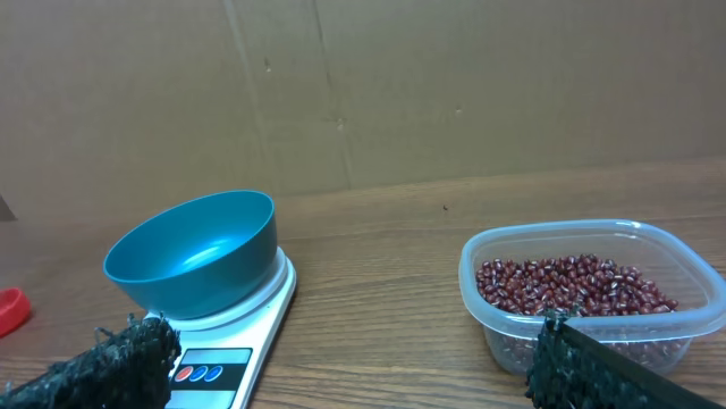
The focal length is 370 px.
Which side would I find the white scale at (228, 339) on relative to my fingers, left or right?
left
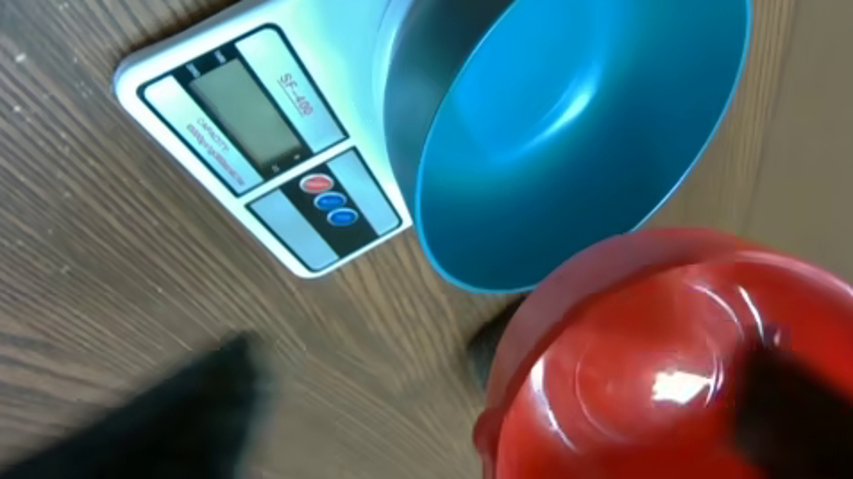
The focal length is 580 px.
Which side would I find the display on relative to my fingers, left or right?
left
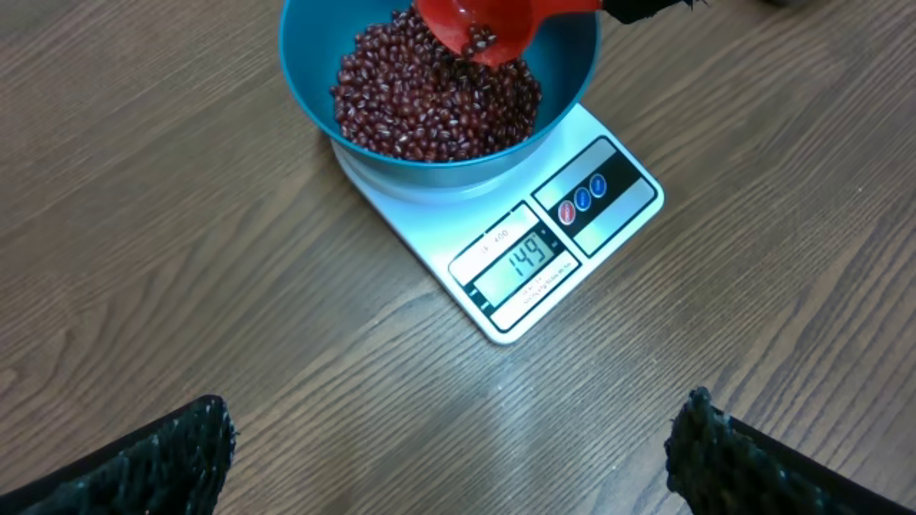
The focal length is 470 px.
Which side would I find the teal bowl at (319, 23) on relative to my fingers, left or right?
left
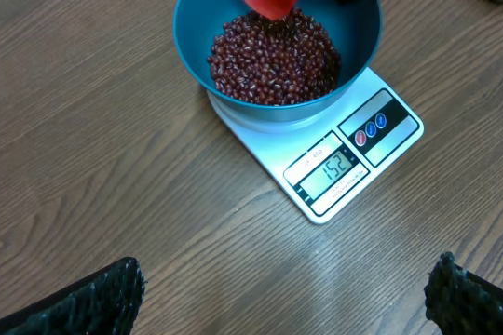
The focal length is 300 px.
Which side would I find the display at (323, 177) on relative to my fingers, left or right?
right
